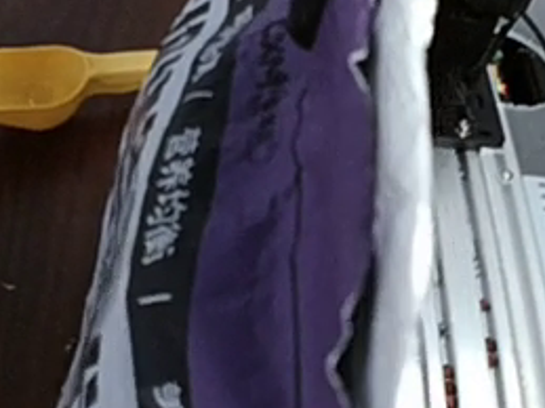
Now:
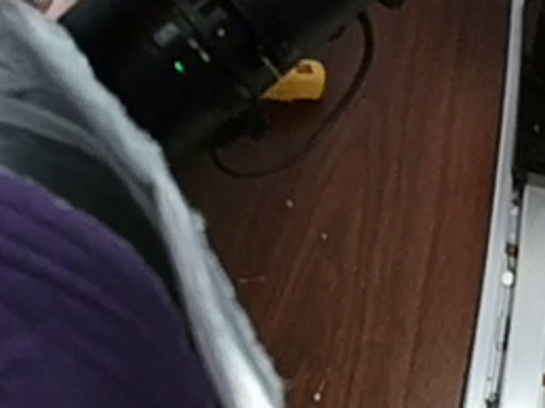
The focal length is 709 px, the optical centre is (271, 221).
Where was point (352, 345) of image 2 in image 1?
hidden
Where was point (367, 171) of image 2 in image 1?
hidden
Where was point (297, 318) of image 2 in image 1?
hidden
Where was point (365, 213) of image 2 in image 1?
hidden
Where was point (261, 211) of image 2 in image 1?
hidden
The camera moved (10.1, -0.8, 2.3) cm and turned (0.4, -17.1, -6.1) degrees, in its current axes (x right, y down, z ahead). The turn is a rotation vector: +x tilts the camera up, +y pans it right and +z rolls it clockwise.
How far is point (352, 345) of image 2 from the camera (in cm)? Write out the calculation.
Match in image 1: hidden, so can't triangulate
Estimated depth ~ 37.2 cm
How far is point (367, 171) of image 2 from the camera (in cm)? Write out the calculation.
Match in image 1: hidden, so can't triangulate
Estimated depth ~ 44.2 cm
